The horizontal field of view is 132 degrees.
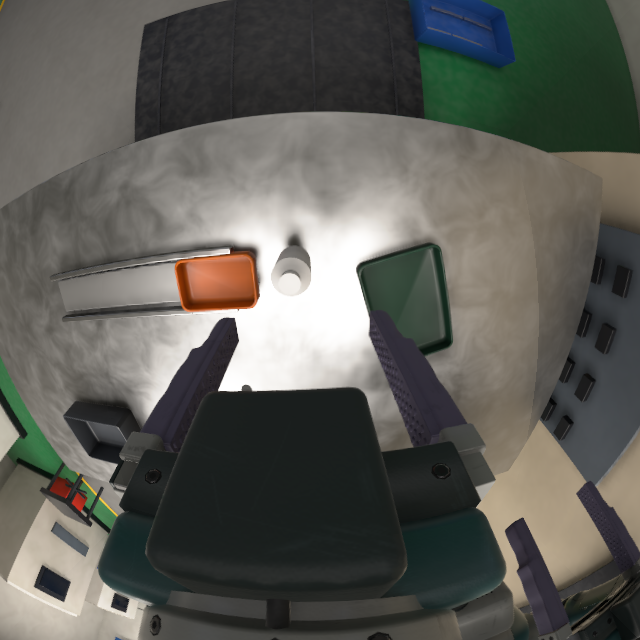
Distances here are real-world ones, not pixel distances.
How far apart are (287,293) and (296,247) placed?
0.077 metres

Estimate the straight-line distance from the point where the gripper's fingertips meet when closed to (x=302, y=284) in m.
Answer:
0.079

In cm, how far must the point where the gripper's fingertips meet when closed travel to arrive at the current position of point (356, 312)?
17.3

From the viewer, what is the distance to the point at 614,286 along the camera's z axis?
33.6cm

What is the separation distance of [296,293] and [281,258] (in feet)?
0.111

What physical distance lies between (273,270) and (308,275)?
31mm

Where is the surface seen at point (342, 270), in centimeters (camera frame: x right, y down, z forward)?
(2.5, -5.6, 31.0)

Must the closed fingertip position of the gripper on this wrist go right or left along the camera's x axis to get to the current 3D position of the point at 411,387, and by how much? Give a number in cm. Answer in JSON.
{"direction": "right", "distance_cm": 4.4}

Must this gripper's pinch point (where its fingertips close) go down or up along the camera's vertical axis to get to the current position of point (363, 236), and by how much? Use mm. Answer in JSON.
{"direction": "up", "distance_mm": 96}

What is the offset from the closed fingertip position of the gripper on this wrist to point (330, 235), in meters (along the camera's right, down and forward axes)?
(0.022, -0.096, 0.125)

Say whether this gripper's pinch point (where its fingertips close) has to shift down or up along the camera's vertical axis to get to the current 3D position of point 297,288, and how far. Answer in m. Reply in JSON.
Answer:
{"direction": "up", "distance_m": 0.029}

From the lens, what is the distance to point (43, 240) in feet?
0.854

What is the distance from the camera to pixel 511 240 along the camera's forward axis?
0.298 meters

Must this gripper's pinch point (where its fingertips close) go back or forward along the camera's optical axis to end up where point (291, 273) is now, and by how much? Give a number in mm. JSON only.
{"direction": "forward", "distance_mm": 51}

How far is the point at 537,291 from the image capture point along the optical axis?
330 millimetres

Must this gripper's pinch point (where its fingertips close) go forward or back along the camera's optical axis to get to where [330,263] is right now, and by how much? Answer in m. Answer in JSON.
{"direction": "forward", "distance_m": 0.138}

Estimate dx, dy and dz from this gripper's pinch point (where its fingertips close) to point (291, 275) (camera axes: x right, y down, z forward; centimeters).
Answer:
(-1.2, -3.9, 5.2)

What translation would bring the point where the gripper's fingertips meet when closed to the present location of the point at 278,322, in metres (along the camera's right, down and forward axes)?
(-0.040, -0.001, 0.165)

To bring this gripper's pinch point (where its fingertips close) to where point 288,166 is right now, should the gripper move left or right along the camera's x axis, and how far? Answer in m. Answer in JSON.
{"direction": "left", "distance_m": 0.022}

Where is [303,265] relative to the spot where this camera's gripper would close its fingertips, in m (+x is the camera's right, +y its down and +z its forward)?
(-0.004, -0.050, 0.067)
